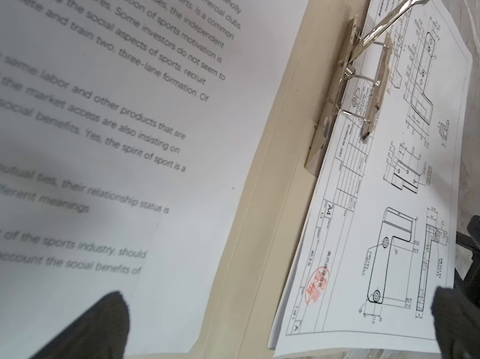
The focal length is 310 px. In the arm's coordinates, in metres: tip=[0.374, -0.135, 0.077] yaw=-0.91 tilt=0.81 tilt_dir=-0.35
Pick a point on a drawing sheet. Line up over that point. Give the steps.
Drawing sheet: at (374, 263)
Going straight down, the gripper lands at: (187, 244)
Gap right in the picture ≈ 0.160 m
Gap up in the picture ≈ -0.060 m
Picture right, in the arm's axes = (cos(yaw), sin(yaw)) = (cos(-0.91), sin(-0.91)) = (0.614, -0.790)
Picture up, in the arm's axes = (-sin(yaw), cos(yaw)) = (0.790, 0.614)
Move = gap right × picture right + gap up × picture up = 0.160 × (0.614, -0.790) + (-0.060) × (0.790, 0.614) = (0.051, -0.163) m
Goal = tip + move = (0.374, -0.135) + (0.051, -0.163) = (0.425, -0.298) m
Length of the move = √(0.051² + (-0.163)²) = 0.171 m
Lined up before moving (within 0.02 m)? 0.171 ≥ 0.02, so no
